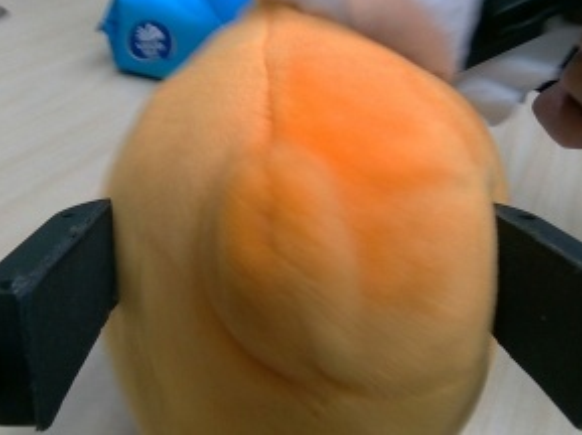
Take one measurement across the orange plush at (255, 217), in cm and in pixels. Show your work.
Actual size ≈ 7.1 cm
Edge pixels: (115, 216), (491, 221)
Size in pixels = √((491 − 115)² + (221 − 216)²) = 376 px
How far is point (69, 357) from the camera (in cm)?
7.4
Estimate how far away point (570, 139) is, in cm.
17.2
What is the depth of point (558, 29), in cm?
10.8
